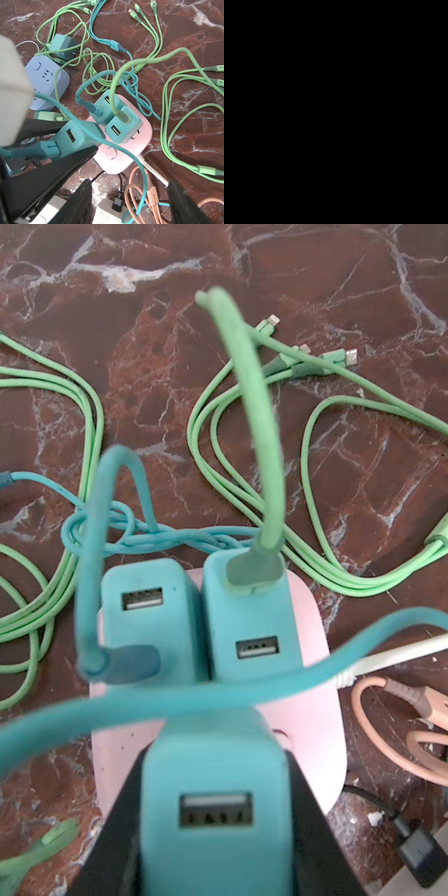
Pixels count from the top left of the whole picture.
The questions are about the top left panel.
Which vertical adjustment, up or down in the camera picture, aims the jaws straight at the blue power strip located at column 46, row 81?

Go up.

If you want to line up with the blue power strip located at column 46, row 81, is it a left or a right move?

Left, judging by the image.

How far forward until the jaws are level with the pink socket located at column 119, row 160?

That'd be 0.076 meters.

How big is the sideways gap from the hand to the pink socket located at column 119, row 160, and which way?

Just about 0.010 meters left.

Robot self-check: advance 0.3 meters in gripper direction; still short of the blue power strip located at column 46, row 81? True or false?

false

